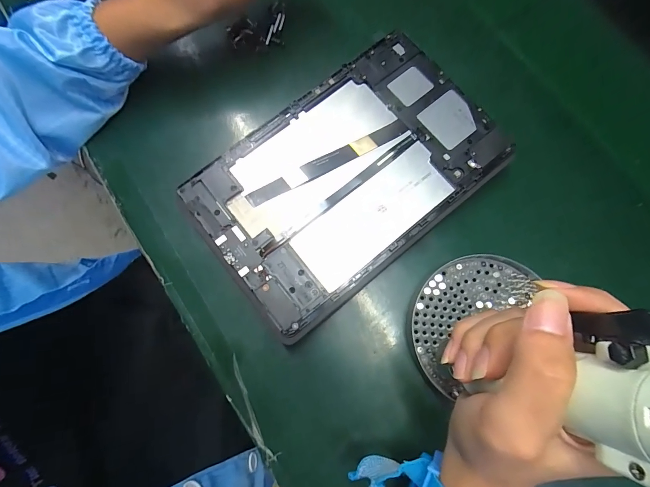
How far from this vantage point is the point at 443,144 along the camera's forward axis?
264 mm

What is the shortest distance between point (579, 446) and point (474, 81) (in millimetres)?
304

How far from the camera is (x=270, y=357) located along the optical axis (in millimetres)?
255

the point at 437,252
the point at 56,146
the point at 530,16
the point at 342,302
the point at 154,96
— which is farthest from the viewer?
the point at 530,16

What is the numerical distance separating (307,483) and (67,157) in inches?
14.10

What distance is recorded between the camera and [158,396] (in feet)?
1.19

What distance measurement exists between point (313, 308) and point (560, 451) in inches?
6.22

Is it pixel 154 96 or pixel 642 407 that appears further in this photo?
pixel 154 96

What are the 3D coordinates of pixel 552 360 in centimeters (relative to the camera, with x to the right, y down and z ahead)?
(8.3, 4.3, 11.5)

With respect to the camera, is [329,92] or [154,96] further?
[154,96]

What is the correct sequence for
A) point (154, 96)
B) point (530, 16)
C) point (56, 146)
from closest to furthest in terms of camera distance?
1. point (56, 146)
2. point (154, 96)
3. point (530, 16)

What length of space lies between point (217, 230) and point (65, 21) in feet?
0.63

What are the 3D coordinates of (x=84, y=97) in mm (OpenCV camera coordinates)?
(-203, -123, 283)

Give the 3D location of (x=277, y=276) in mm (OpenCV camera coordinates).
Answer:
(-35, 25, 244)

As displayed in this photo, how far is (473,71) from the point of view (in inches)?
12.49

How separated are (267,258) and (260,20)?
246mm

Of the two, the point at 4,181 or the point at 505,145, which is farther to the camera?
the point at 4,181

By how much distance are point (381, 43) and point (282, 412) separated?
0.32 metres

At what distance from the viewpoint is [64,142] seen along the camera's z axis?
0.30 metres

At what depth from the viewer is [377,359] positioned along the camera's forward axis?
0.25 metres

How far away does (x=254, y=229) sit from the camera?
0.848ft

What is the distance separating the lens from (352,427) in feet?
0.80

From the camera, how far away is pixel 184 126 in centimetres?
32.6
